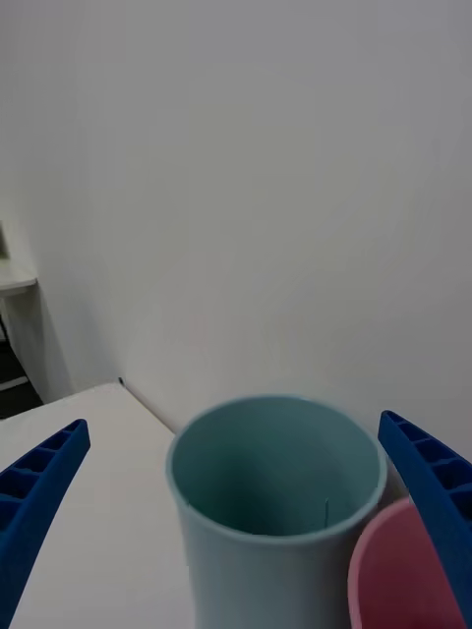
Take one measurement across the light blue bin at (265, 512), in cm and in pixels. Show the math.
Real size ≈ 12.7 cm
Edge pixels: (179, 512), (374, 512)
Size in the image = 374 - 179 = 195 px
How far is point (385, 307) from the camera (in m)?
0.293
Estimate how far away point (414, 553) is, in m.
0.246
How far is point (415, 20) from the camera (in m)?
0.226
